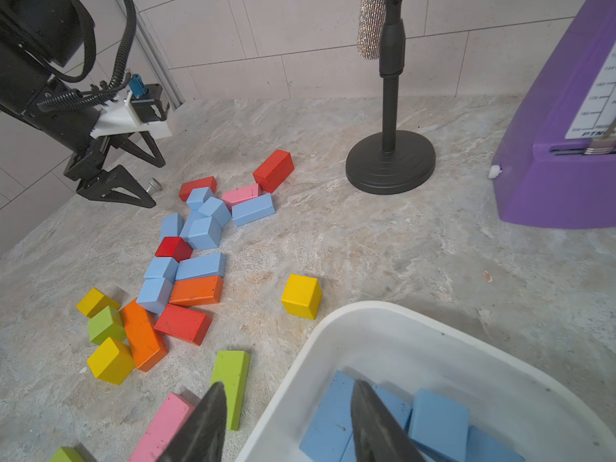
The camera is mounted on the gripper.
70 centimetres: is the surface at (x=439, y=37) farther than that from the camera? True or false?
false

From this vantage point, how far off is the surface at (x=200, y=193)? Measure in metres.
0.401 metres

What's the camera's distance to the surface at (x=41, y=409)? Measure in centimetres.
26.6 centimetres

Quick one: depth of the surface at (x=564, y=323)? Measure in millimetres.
219 millimetres

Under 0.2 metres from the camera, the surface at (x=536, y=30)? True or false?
false

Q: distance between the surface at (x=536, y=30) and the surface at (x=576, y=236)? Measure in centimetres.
27.0 centimetres

